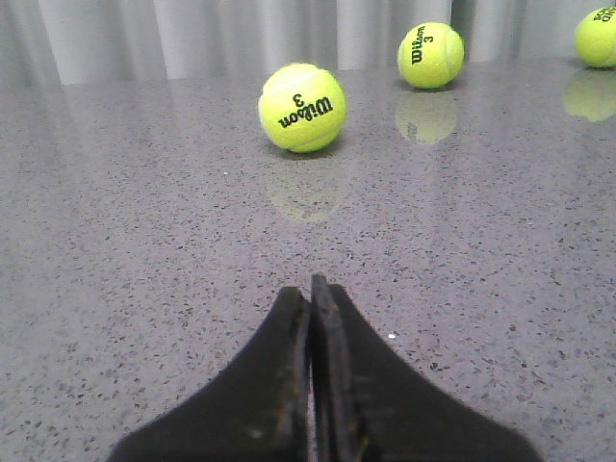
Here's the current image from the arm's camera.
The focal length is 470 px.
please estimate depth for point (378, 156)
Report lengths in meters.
0.363 m.
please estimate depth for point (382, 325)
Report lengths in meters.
0.202 m.
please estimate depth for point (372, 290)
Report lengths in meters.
0.223 m.
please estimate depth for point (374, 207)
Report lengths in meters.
0.294 m.
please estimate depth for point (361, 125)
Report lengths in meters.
0.427 m.
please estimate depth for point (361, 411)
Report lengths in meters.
0.067 m.
